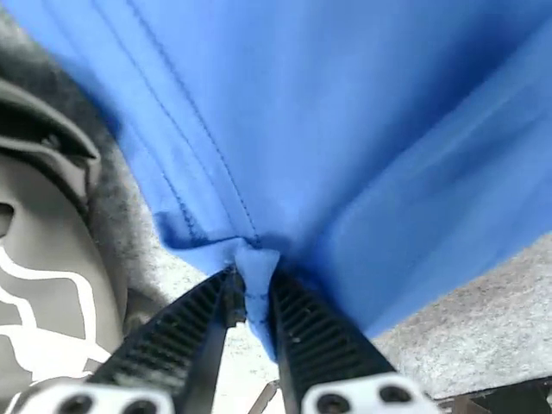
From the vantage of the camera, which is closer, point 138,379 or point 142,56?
point 138,379

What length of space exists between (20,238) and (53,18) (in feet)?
0.19

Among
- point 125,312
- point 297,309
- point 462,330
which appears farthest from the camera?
point 462,330

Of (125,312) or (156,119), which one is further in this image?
(125,312)

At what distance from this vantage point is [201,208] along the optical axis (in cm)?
13.4

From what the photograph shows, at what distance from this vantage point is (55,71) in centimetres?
11.5

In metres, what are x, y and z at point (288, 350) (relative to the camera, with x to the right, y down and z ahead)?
(0.005, 0.034, 0.090)

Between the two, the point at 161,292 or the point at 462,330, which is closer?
the point at 161,292

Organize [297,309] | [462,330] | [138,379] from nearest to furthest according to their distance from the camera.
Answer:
1. [138,379]
2. [297,309]
3. [462,330]

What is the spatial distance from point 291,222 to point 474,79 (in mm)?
74

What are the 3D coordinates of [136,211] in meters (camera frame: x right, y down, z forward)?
(-0.050, 0.003, 0.150)

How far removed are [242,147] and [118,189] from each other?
2.00 inches

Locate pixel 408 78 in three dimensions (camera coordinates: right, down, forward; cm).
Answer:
(4.3, -3.8, 11.9)

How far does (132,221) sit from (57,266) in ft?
0.13

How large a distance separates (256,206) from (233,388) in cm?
15.1

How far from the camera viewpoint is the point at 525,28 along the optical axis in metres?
0.11

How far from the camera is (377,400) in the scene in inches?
2.80

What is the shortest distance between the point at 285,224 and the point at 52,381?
0.352 feet

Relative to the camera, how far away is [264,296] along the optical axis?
0.391 ft

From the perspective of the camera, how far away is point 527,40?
0.11m

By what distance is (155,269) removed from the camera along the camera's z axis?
0.17 m

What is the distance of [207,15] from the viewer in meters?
0.10

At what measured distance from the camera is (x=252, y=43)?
0.356ft
